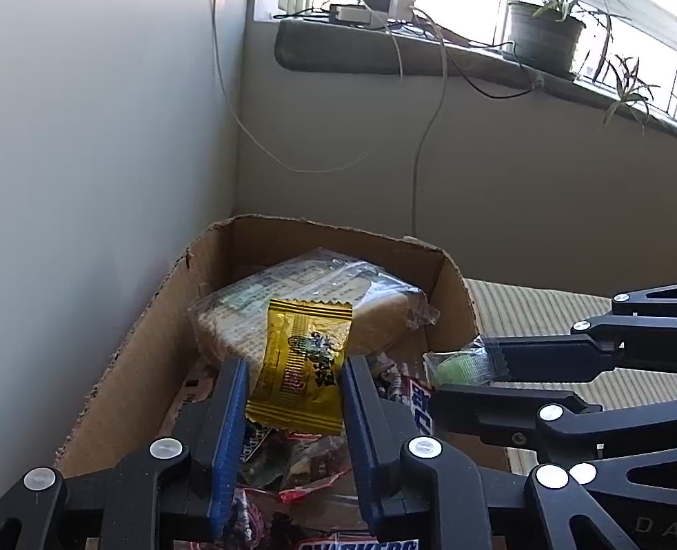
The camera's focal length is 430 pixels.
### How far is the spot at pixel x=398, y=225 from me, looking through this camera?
726 mm

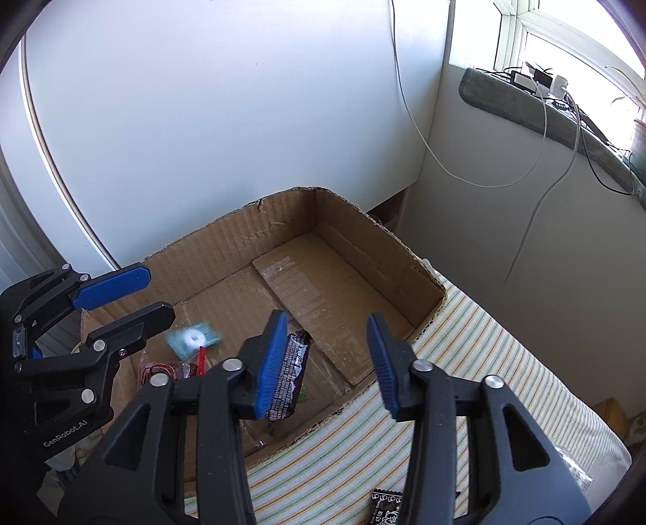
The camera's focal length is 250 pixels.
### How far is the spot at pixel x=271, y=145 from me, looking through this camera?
262 mm

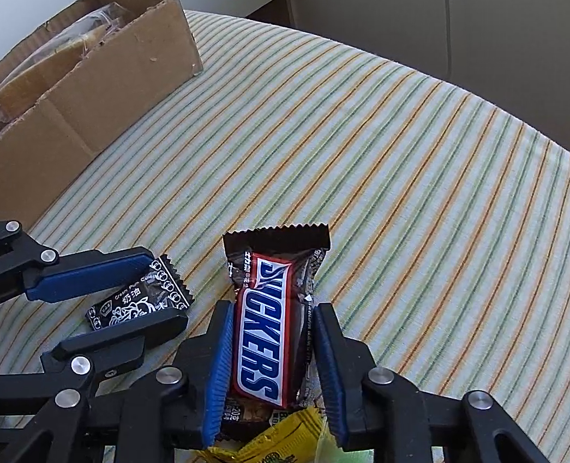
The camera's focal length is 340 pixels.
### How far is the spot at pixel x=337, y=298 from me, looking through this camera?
126 mm

